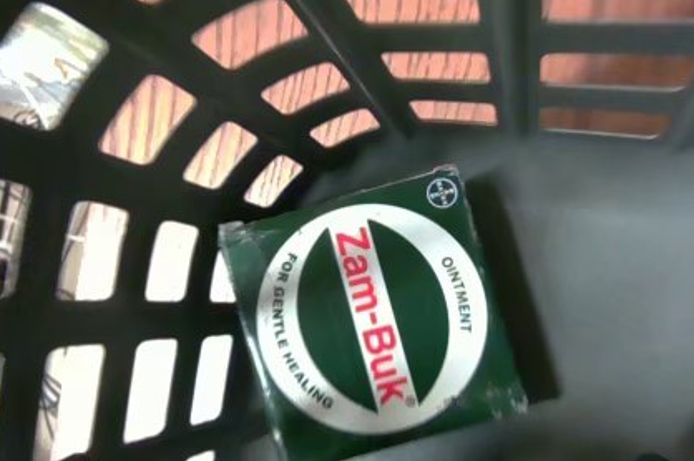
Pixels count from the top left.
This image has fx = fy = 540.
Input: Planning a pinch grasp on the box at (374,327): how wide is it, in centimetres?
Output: Probably around 5.9 centimetres.
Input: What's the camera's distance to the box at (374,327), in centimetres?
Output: It's roughly 13.0 centimetres from the lens.
